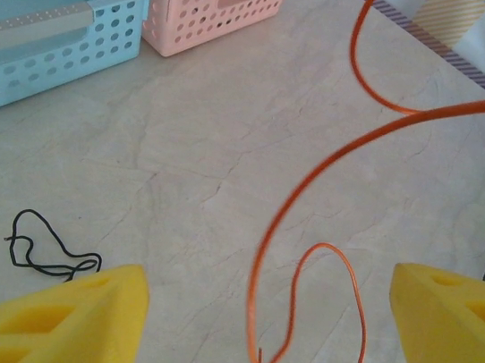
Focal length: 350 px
1. Determine whether the gripper lies to the right or left of the pink basket @ (x=192, y=10) in image coordinates.
right
2. After a forward step of 30 cm, would the gripper's fingertips sit beyond the blue basket @ (x=45, y=41)? (Y/N)
Y
3. In this view, are the fingertips located to the right of the blue basket @ (x=45, y=41)? (Y/N)
Y
4. Avoiding the blue basket @ (x=45, y=41): gripper up or down in frame?
down
5. Is 40 cm of forward travel enough to carry the fingertips beyond the point where they line up with the pink basket @ (x=192, y=10)? (Y/N)
Y
